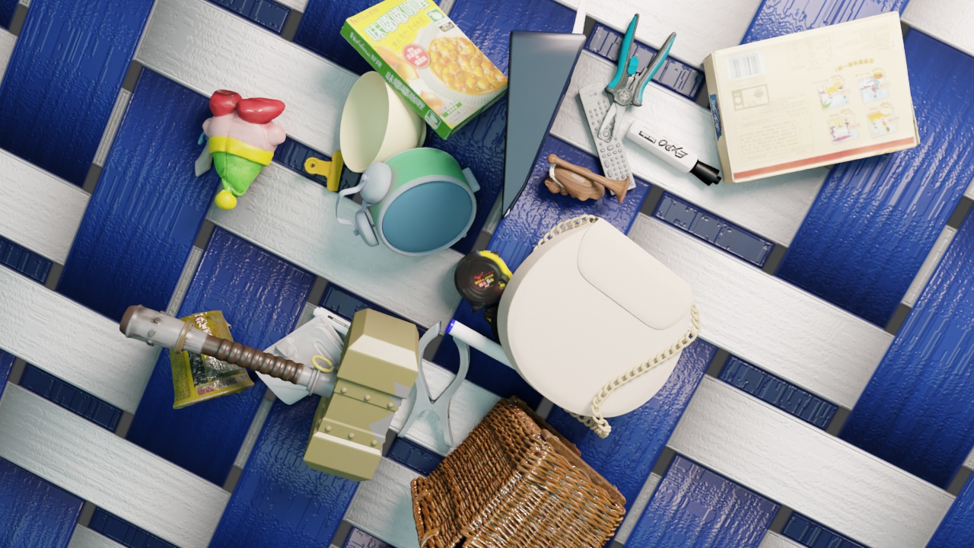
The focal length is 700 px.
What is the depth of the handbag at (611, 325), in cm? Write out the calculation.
Opposite edges: (519, 266), (668, 379)
Actual size across the line of sight ≈ 21.9 cm
Apparent size = √((668 - 519)² + (379 - 266)²) = 187 px
Depth = focal length · actual size / apparent size = 700 · 21.9 / 187 = 82.0 cm
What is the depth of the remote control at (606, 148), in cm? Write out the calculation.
Opposite edges: (596, 82), (628, 189)
Actual size across the line of sight ≈ 13.7 cm
Apparent size = √((628 - 596)² + (189 - 82)²) = 112 px
Depth = focal length · actual size / apparent size = 700 · 13.7 / 112 = 85.6 cm
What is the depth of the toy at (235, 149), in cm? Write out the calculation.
Opposite edges: (230, 90), (230, 209)
Actual size across the line of sight ≈ 14.7 cm
Apparent size = 209 - 90 = 119 px
Depth = focal length · actual size / apparent size = 700 · 14.7 / 119 = 86.5 cm
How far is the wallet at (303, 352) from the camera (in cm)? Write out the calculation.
Opposite edges: (266, 385), (341, 336)
Actual size across the line of sight ≈ 11.5 cm
Apparent size = √((341 - 266)² + (385 - 336)²) = 90 px
Depth = focal length · actual size / apparent size = 700 · 11.5 / 90 = 89.4 cm
